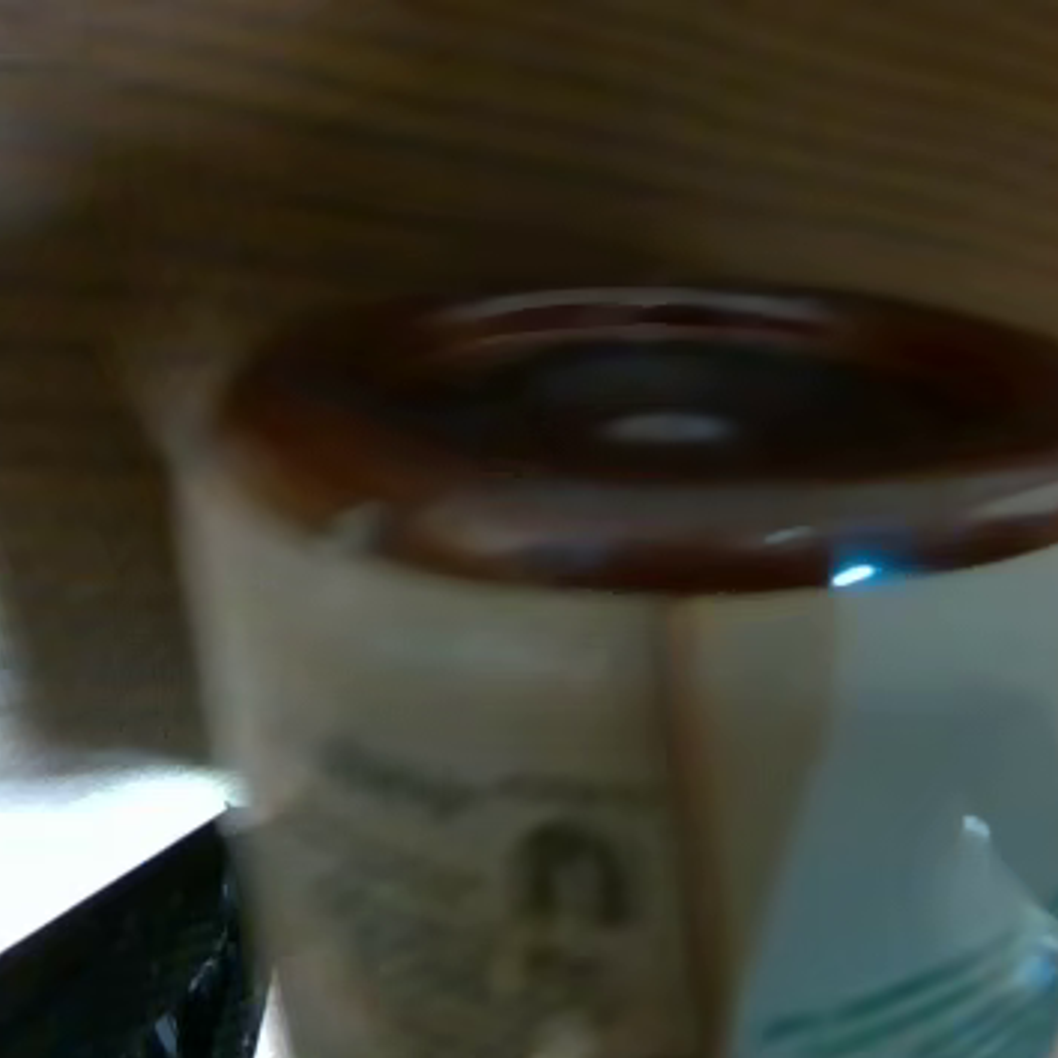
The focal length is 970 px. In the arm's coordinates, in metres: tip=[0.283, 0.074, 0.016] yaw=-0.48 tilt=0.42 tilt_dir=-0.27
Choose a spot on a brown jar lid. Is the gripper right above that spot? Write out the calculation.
Brown jar lid: at (736, 422)
Going straight down, the gripper lands at: (563, 740)
Error right in the image ~ 0.022 m
Error up in the image ~ 0.038 m
Image right, in the arm's axes = (cos(yaw), sin(yaw)) = (cos(-0.48), sin(-0.48)) = (0.887, -0.462)
Image up, in the arm's axes = (-sin(yaw), cos(yaw)) = (0.462, 0.887)
Move = error right * image right + error up * image up = 0.022 * (0.887, -0.462) + 0.038 * (0.462, 0.887) = (0.037, 0.024) m
New position = tip + move = (0.283, 0.074) + (0.037, 0.024) = (0.320, 0.098) m
Distance to move = sqrt(0.037**2 + 0.024**2) = 0.044 m
Lined up (within 0.02 m)? 0.044 >= 0.02, so no
